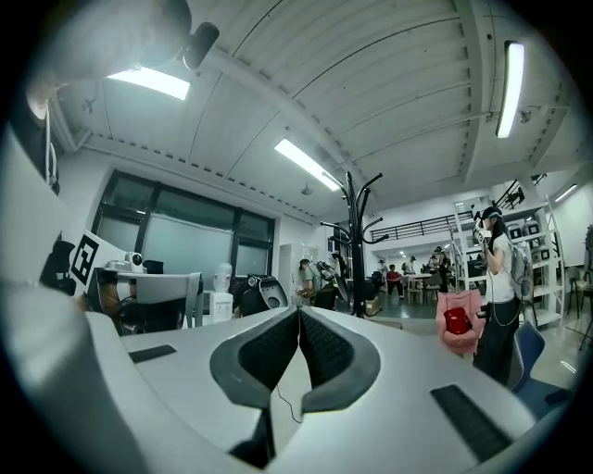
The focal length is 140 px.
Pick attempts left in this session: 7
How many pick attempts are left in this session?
7 attempts
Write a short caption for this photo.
A fisheye view from a gripper shows a busy indoor workspace with people and furniture.
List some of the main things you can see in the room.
Chairs, people, shelves, windows, ceiling lights, a coat stand
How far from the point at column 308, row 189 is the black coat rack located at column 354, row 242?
~181 cm
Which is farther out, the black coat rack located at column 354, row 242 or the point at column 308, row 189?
That would be the point at column 308, row 189.
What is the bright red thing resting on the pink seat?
It looks like a red bag or cushion.
